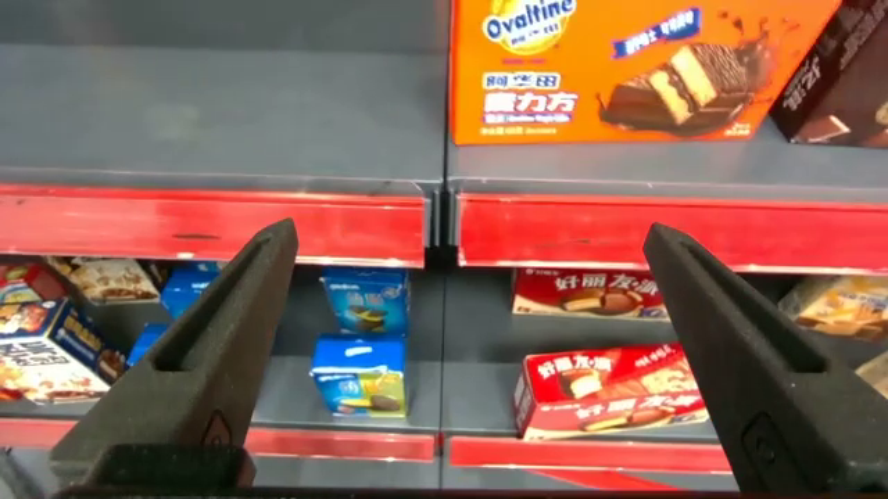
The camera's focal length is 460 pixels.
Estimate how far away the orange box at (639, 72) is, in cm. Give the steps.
Actual size: about 17.6 cm
Opposite edges: (451, 72), (792, 72)
Size in the image = 792 - 451 = 341 px
Depth = focal length * actual size / size in the image = 460 * 17.6 / 341 = 23.7 cm
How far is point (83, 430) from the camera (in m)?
0.063
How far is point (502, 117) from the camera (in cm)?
24.9
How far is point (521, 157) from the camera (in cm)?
25.7
